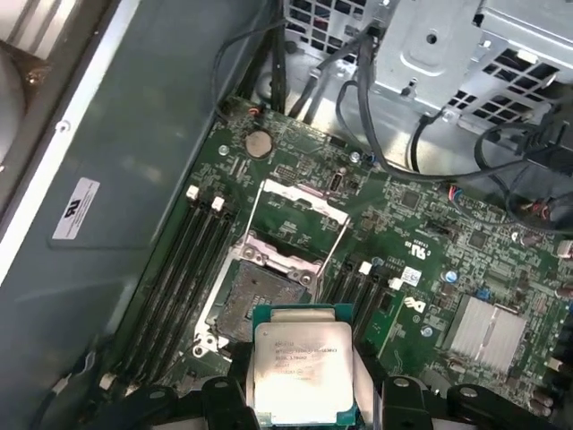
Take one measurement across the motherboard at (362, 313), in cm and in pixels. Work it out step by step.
Real size ≈ 30.7 cm
Edge pixels: (163, 231), (546, 389)
Apparent size = √((546 - 163)² + (389 - 231)²) = 414 px
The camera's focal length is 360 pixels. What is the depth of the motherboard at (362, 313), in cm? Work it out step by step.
Distance = focal length · real size / apparent size = 360 · 30.7 / 414 = 26.7 cm
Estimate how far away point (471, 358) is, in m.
0.25
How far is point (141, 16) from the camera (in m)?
0.15
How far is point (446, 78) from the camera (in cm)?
19.2
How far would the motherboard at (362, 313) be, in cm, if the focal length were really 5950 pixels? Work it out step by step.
Distance = focal length · real size / apparent size = 5950 · 30.7 / 414 = 441.2 cm
